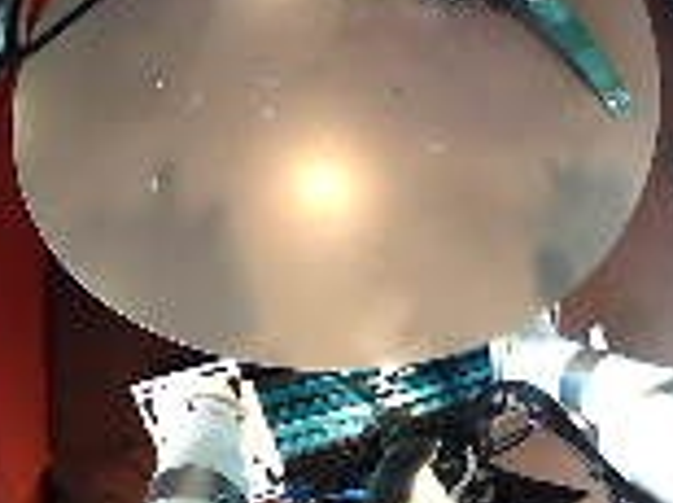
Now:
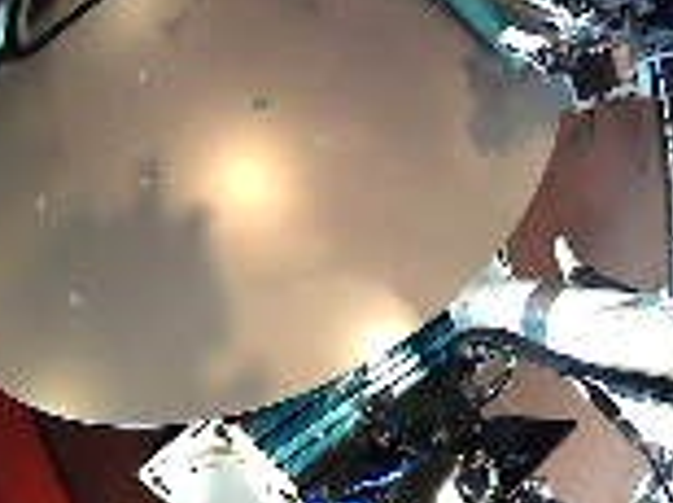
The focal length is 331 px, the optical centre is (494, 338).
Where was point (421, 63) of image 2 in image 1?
[535, 112]
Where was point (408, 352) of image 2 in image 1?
[438, 374]
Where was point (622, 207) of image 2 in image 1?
[662, 311]
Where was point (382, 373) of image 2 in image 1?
[407, 388]
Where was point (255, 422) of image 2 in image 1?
[270, 388]
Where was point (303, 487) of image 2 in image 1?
[290, 474]
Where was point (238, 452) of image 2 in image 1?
[242, 408]
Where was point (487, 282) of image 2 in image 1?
[534, 332]
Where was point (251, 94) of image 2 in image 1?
[388, 80]
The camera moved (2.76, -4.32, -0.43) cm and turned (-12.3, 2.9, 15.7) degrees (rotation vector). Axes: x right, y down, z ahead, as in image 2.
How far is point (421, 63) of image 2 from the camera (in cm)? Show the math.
Same point in image 1: (535, 112)
Lens distortion: too large to triangulate
Estimated depth ≈ 28.9 cm
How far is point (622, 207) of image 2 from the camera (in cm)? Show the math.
Same point in image 1: (662, 311)
Lens distortion: too large to triangulate
Estimated depth ≈ 209.3 cm
